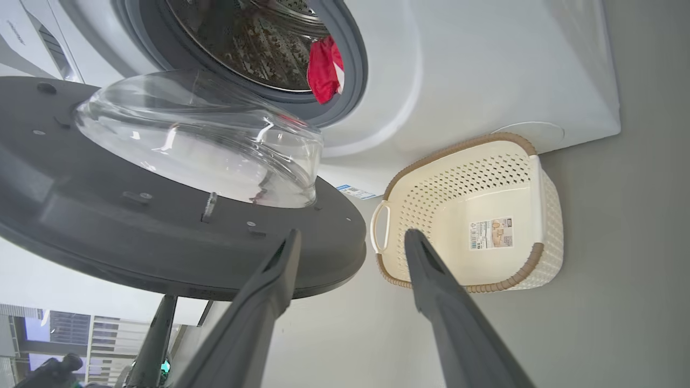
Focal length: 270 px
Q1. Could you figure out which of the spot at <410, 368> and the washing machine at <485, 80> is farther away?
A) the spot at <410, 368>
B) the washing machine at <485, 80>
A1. A)

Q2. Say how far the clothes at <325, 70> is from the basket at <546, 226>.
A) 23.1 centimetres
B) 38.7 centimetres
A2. B)

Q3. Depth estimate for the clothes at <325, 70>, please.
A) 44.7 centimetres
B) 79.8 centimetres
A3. A)

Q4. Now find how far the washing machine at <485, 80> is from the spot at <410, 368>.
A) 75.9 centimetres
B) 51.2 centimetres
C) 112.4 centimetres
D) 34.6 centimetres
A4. B)

